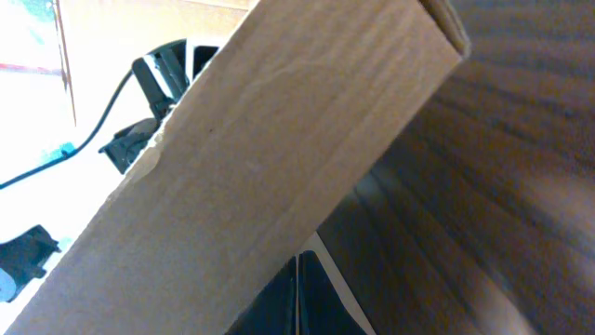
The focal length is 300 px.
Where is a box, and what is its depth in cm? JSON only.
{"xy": [327, 70], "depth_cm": 6.3}
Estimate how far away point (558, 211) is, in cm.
6.3
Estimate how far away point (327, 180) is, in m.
0.071
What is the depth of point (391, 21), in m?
0.061
